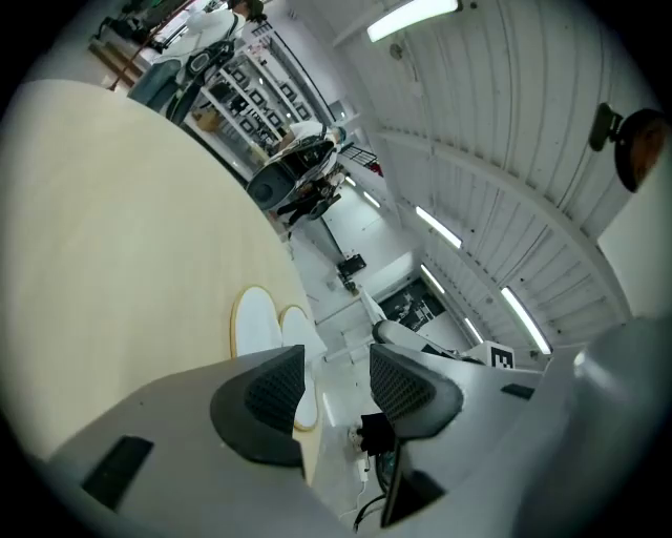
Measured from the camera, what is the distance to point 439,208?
118.37 inches

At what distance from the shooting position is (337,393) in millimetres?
1538

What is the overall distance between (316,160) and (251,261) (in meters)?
1.314

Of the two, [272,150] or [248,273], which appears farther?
[272,150]

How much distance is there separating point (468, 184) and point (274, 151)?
3285mm

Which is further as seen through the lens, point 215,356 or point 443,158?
point 443,158

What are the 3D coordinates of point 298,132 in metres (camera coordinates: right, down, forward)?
(-0.361, -1.254, 1.184)

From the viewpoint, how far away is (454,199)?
2375mm

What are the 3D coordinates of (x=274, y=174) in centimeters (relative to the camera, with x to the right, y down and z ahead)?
(-55.3, -82.1, 122.1)

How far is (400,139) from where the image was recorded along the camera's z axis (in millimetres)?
2295

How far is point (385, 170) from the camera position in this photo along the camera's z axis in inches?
140.75

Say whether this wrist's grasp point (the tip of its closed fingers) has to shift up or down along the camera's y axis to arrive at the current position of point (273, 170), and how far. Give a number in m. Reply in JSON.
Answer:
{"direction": "up", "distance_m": 0.898}

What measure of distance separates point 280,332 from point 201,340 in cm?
18.6

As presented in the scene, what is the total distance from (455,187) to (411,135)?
1.212m

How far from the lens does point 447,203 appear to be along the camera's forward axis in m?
2.622

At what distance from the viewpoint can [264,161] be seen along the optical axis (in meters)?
1.478

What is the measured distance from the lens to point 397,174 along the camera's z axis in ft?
11.963

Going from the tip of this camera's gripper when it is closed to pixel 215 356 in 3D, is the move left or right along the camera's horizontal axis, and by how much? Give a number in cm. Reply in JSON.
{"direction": "left", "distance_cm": 18.7}

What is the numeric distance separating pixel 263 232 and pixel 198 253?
306mm

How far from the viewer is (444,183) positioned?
7.680 feet

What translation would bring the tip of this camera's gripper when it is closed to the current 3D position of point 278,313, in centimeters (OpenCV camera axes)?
(-16.1, 6.3, 27.9)

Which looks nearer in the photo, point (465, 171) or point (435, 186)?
point (465, 171)

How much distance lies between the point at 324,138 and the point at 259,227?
1.209m

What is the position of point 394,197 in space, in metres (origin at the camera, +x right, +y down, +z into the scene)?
(1.644, -2.092, 4.272)

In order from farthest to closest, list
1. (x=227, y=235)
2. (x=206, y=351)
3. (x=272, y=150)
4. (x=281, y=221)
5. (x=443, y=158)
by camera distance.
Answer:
(x=281, y=221)
(x=272, y=150)
(x=443, y=158)
(x=227, y=235)
(x=206, y=351)

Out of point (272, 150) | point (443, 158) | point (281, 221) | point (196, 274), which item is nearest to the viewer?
point (196, 274)

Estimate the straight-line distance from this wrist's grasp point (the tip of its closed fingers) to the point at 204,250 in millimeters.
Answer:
331
